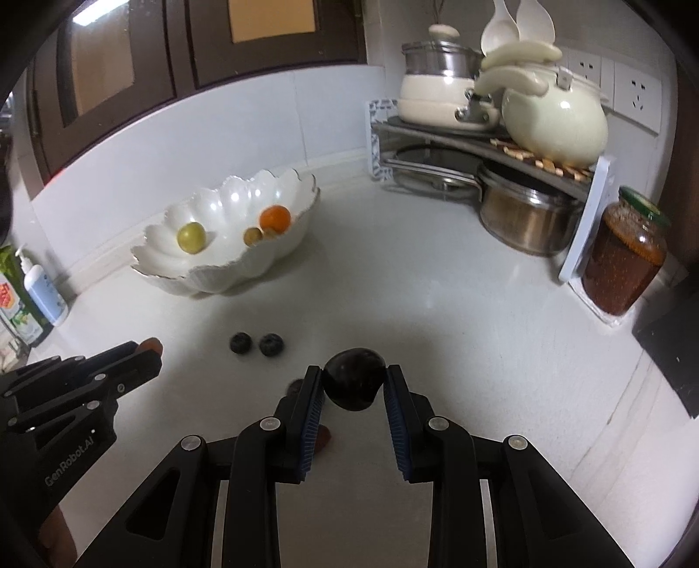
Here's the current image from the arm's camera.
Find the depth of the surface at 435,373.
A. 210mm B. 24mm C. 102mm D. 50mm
A
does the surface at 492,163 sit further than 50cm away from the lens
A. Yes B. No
B
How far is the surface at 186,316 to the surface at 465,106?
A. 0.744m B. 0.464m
B
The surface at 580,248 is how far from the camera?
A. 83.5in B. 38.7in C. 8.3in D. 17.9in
C
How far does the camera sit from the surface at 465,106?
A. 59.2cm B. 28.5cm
B
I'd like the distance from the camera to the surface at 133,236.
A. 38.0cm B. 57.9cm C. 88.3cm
A
